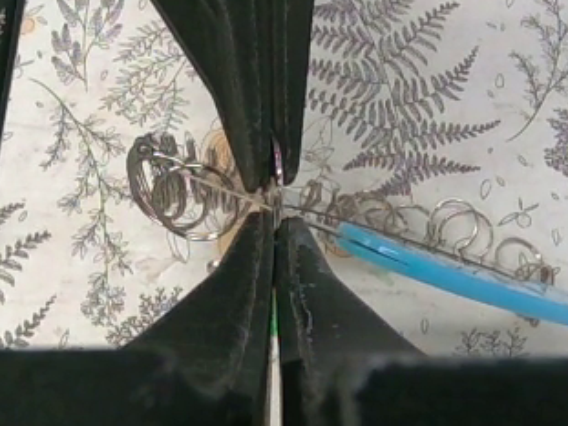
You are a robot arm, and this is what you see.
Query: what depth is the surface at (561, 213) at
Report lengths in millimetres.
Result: around 311 mm
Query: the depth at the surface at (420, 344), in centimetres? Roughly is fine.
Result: around 29 cm
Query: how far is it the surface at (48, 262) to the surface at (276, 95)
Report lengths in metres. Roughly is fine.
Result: around 0.18 m
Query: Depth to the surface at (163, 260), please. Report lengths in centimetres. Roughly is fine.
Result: around 30 cm
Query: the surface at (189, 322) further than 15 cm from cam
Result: no
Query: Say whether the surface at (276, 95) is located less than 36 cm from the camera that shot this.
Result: yes
